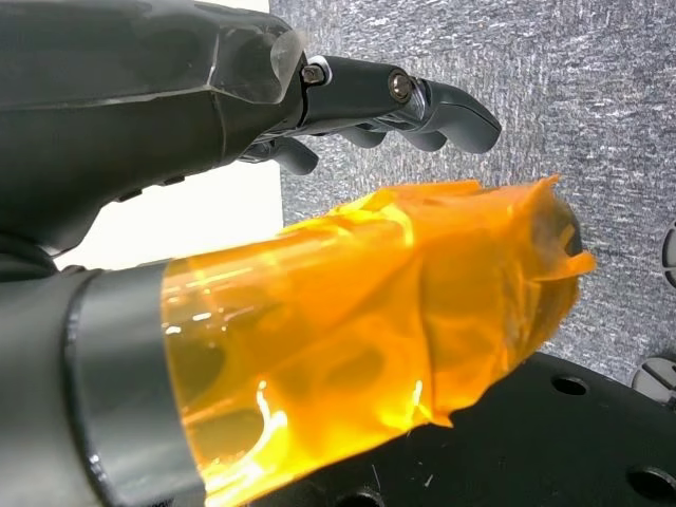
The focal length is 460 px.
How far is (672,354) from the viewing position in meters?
0.318

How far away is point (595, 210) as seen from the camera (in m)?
0.347

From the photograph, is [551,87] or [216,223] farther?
[216,223]

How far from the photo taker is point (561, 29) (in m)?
0.341

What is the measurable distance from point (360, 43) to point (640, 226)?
353 mm

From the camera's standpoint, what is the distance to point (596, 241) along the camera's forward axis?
35.1cm

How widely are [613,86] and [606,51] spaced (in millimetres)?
25

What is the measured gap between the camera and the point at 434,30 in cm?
43.4

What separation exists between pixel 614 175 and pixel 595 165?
0.017 metres

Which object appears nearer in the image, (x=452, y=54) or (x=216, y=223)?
(x=452, y=54)

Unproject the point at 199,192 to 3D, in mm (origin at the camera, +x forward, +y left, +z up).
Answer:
(695, 206, 90)

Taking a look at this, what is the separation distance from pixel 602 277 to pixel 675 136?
0.115m

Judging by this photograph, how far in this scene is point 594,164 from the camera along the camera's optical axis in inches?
13.46

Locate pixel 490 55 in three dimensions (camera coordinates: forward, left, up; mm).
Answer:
(393, -134, 173)

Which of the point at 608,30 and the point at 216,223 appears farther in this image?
the point at 216,223

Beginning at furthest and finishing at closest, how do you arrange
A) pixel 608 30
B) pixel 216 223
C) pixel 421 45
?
pixel 216 223, pixel 421 45, pixel 608 30

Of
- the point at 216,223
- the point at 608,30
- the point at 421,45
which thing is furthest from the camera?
the point at 216,223

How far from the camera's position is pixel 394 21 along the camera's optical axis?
1.548ft

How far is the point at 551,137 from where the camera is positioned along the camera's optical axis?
0.364 metres

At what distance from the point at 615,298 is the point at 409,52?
30.6 cm

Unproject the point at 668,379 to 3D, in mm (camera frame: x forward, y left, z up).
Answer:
(315, -239, -92)

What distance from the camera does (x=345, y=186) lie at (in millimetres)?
599

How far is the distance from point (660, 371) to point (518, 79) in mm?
255
